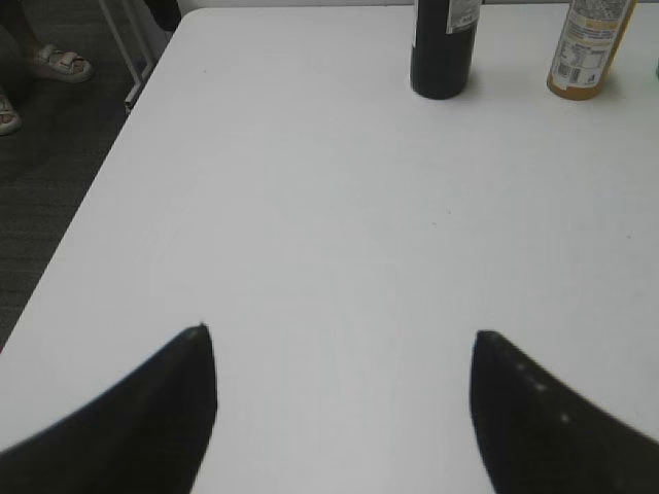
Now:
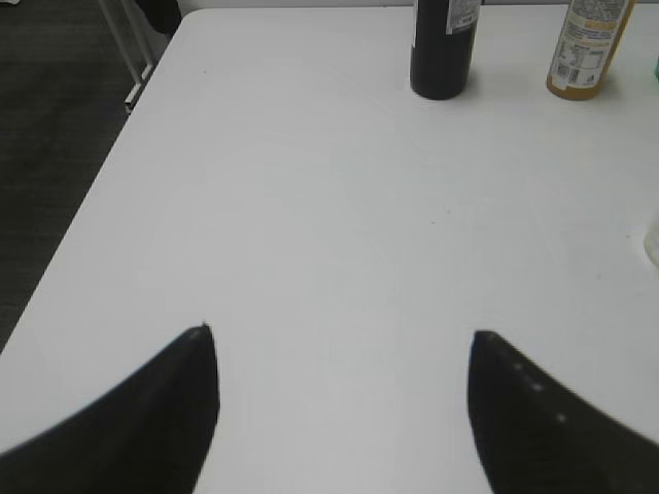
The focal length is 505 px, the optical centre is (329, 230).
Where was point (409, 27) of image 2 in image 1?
[409, 26]
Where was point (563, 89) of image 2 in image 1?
[564, 88]
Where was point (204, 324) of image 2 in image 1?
[202, 324]
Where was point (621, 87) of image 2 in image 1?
[622, 87]
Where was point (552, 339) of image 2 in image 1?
[553, 339]
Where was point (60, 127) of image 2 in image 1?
[59, 126]
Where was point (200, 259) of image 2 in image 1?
[199, 260]
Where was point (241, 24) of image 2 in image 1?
[241, 23]
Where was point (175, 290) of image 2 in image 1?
[175, 291]
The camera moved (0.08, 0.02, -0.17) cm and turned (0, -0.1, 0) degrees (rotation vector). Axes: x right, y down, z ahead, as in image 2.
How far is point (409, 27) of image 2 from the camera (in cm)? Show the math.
Same point in image 1: (409, 26)
Lens distortion: small
Corrected for the turn = (409, 26) rotated by (0, 0.1, 0) degrees = (410, 26)
Parallax in x = 410 - 409 = 1 px, too small to triangulate
Depth: about 61.9 cm
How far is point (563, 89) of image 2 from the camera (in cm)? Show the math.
Same point in image 1: (564, 88)
Lens distortion: small
Corrected for the turn = (564, 88) rotated by (0, 0.1, 0) degrees = (565, 88)
Parallax in x = 565 - 563 = 2 px, too small to triangulate
Depth: about 50.1 cm
